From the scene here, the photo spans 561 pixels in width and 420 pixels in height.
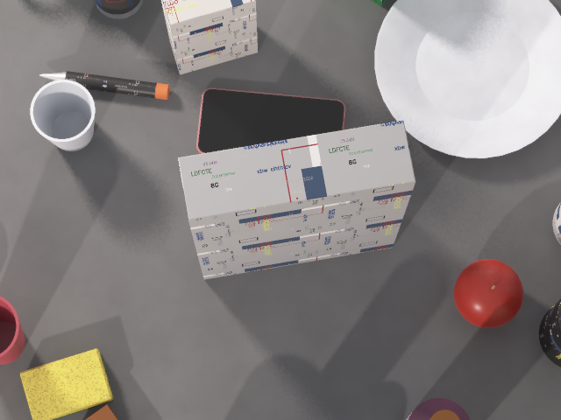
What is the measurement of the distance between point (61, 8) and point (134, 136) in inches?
6.72

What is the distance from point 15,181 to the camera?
1771mm

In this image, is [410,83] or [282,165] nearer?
[282,165]

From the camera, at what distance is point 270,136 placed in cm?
177.4

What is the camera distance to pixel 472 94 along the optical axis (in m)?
1.79

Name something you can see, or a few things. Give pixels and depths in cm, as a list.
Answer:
- marker (114, 84): 177.8 cm
- phone (262, 118): 177.8 cm

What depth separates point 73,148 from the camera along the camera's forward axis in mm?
1756

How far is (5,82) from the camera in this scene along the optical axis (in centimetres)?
179.5

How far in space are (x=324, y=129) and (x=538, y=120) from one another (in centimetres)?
23.3

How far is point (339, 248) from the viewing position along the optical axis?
170.9 centimetres

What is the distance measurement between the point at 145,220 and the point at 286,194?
346 mm

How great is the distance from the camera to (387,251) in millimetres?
1755

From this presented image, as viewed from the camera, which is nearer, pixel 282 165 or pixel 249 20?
pixel 282 165

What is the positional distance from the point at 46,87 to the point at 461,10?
467mm

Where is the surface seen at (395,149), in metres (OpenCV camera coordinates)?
(0.104, -0.055, 1.461)

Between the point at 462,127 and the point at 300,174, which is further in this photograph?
the point at 462,127

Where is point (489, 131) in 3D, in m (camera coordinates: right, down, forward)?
(0.228, -0.086, 1.774)

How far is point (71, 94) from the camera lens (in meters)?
1.74
